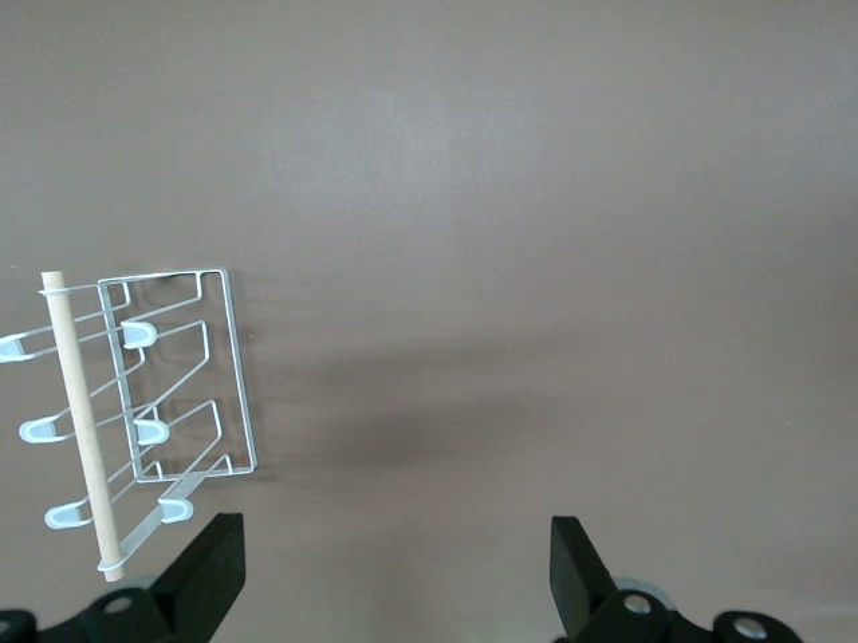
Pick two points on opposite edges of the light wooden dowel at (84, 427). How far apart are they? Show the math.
True span ≈ 23.5 cm
Opposite edges: (52, 272), (113, 563)
Apparent span = √((113 - 52)² + (563 - 272)²) = 297 px
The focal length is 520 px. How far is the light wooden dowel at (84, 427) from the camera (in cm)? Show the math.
Depth = focal length · true span / apparent span = 520 · 23.5 / 297 = 41.1 cm
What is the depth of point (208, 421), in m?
0.571
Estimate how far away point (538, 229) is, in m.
0.540
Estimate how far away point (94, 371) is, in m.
0.555
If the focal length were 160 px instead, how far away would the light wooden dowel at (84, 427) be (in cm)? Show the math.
Depth = focal length · true span / apparent span = 160 · 23.5 / 297 = 12.7 cm
